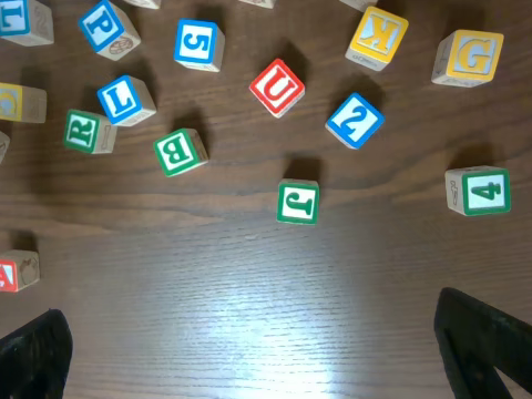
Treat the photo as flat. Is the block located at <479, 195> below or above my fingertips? Above.
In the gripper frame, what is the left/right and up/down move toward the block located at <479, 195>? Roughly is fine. Right: 17 cm / down: 3 cm.
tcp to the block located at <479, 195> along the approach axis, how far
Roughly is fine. 16 cm.
